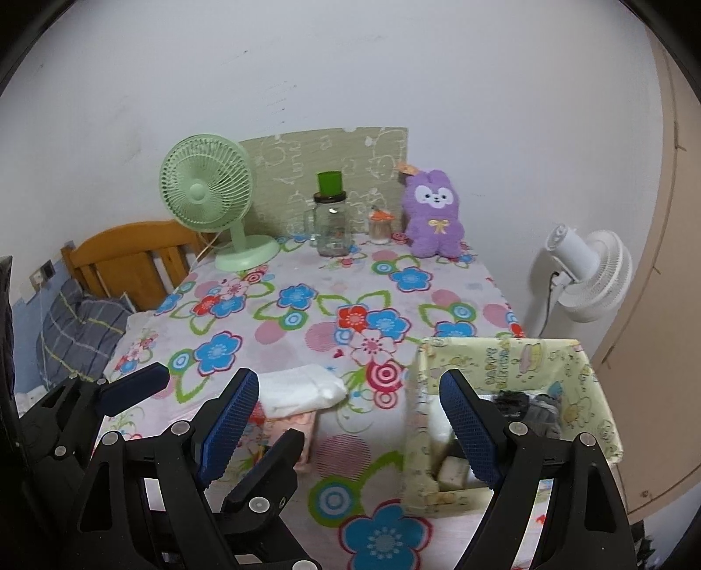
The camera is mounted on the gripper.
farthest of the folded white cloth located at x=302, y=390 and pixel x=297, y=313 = pixel x=297, y=313
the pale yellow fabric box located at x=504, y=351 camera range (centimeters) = 23.9
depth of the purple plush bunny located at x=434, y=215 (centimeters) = 55.1
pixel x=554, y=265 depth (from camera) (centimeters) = 71.7
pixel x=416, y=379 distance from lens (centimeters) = 22.4
